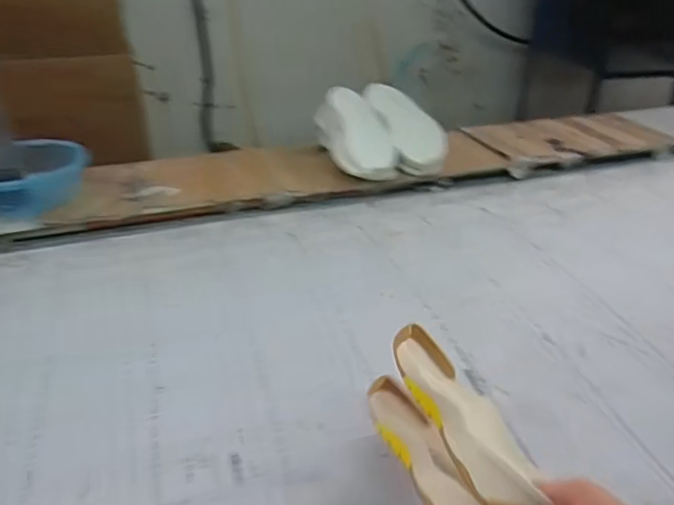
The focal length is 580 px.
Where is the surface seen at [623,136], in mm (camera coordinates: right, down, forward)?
(706, -286, 1414)

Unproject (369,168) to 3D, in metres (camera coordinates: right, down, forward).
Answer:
(0.067, -0.173, 1.190)

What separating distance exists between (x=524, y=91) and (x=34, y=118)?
201.1 cm

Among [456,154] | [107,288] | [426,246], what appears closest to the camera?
[107,288]

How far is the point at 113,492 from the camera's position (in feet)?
1.908

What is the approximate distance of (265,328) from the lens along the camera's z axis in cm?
81.7

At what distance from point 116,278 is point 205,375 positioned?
28.8cm

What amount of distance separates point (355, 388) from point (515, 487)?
299 millimetres

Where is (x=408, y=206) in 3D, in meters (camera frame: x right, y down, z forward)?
(0.143, -0.092, 1.152)

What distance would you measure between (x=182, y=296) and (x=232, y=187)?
1.091 feet

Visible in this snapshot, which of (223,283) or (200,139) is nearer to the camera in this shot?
(223,283)

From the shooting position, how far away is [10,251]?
943 mm

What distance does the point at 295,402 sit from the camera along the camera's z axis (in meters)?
0.674

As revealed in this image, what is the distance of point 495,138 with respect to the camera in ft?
4.591

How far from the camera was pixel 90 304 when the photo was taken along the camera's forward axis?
0.860 m

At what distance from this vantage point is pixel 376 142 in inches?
48.79

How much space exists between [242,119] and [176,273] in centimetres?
161.2

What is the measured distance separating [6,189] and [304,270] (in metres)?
0.556

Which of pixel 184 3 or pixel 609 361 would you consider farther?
pixel 184 3

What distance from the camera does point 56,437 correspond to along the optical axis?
63.5 cm

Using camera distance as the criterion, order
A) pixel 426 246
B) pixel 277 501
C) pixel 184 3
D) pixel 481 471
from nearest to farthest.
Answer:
pixel 481 471 < pixel 277 501 < pixel 426 246 < pixel 184 3

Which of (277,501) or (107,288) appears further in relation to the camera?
(107,288)

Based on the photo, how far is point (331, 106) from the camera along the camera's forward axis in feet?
4.298
